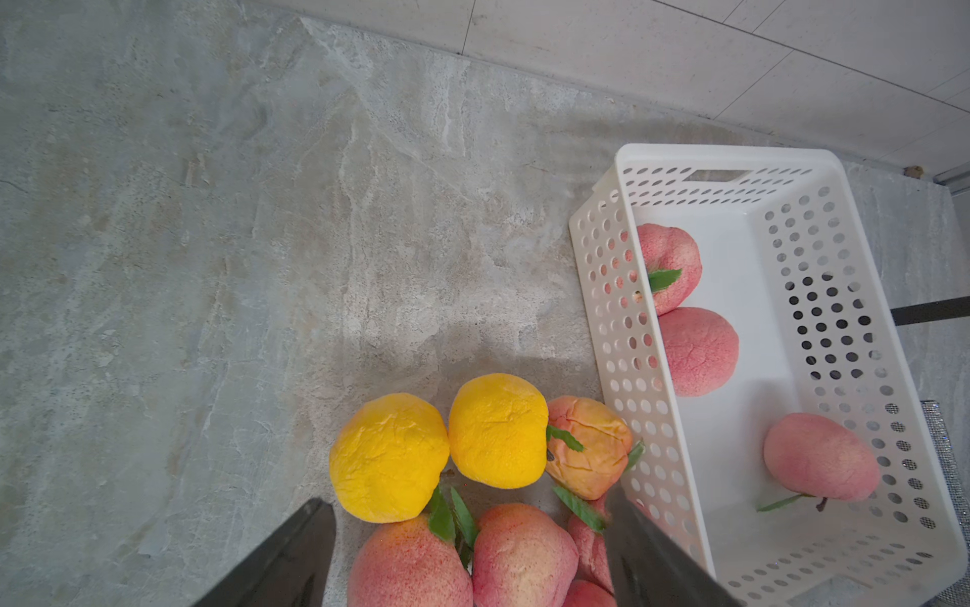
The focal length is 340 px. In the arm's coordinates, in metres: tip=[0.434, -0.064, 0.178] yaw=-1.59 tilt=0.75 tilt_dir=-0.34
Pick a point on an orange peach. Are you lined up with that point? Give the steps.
Orange peach: pixel (587, 471)
Going straight down, the gripper lands at: (424, 456)
Offset right in the picture: about 0.114 m
Offset up in the picture: about -0.016 m
Picture right, in the arm's axes = (cos(yaw), sin(yaw)) = (cos(-1.59), sin(-1.59)) = (-0.019, -1.000)
Picture up, in the arm's axes = (-sin(yaw), cos(yaw)) = (1.000, -0.019)
Move = offset right * picture right + offset up * picture up = 0.114 * (-0.019, -1.000) + (-0.016) * (1.000, -0.019) = (-0.018, -0.114) m
Goal = tip + move = (0.434, -0.064) + (-0.018, -0.114) = (0.416, -0.178) m
Length of the move = sqrt((-0.018)^2 + (-0.114)^2) = 0.115 m
Lined up (within 0.02 m)? 0.115 >= 0.02, so no
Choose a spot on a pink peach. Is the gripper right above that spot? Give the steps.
Pink peach: pixel (820, 460)
Going straight down, the gripper lands at: (424, 456)
Offset right in the picture: about 0.333 m
Offset up in the picture: about -0.018 m
Picture right, in the arm's axes = (cos(yaw), sin(yaw)) = (cos(-1.59), sin(-1.59)) = (-0.019, -1.000)
Picture up, in the arm's axes = (-sin(yaw), cos(yaw)) = (1.000, -0.019)
Move = offset right * picture right + offset up * picture up = 0.333 * (-0.019, -1.000) + (-0.018) * (1.000, -0.019) = (-0.024, -0.333) m
Goal = tip + move = (0.434, -0.064) + (-0.024, -0.333) = (0.410, -0.397) m
Length of the move = sqrt((-0.024)^2 + (-0.333)^2) = 0.334 m
Lined up (within 0.02 m)? 0.334 >= 0.02, so no
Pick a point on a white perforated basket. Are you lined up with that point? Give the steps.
White perforated basket: pixel (789, 281)
Going straight down, the gripper lands at: (424, 456)
Offset right in the picture: about 0.377 m
Offset up in the picture: about 0.139 m
Picture right, in the arm's axes = (cos(yaw), sin(yaw)) = (cos(-1.59), sin(-1.59)) = (-0.019, -1.000)
Picture up, in the arm's axes = (-sin(yaw), cos(yaw)) = (1.000, -0.019)
Move = offset right * picture right + offset up * picture up = 0.377 * (-0.019, -1.000) + 0.139 * (1.000, -0.019) = (0.132, -0.380) m
Goal = tip + move = (0.434, -0.064) + (0.132, -0.380) = (0.566, -0.444) m
Length of the move = sqrt(0.132^2 + (-0.380)^2) = 0.402 m
Lined up (within 0.02 m)? 0.402 >= 0.02, so no
